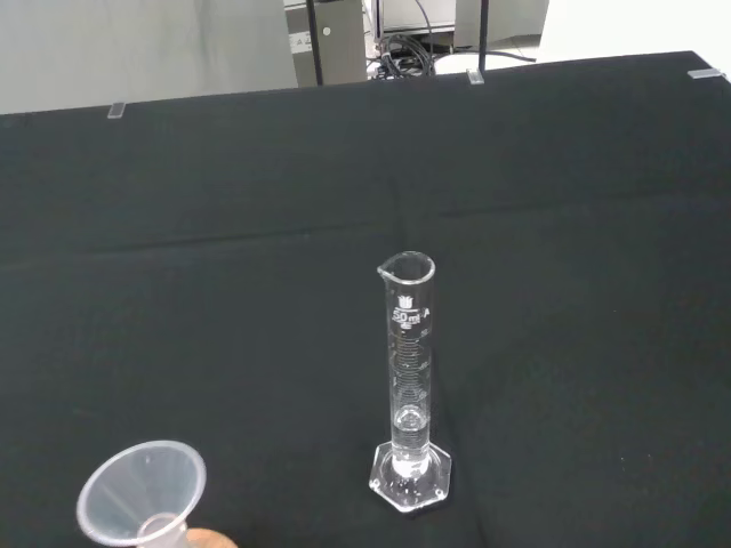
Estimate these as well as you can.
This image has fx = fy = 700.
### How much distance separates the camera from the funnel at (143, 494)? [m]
0.380 metres.

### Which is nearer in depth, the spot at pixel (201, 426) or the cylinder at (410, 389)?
The cylinder at (410, 389).

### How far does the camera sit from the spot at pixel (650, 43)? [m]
1.312 metres.

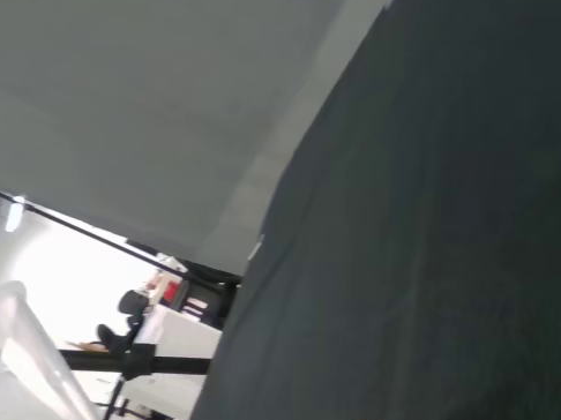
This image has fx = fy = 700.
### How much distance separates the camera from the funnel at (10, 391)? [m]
0.157 metres.

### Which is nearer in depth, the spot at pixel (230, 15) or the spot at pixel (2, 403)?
The spot at pixel (2, 403).

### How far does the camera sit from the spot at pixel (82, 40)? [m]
1.742 metres.

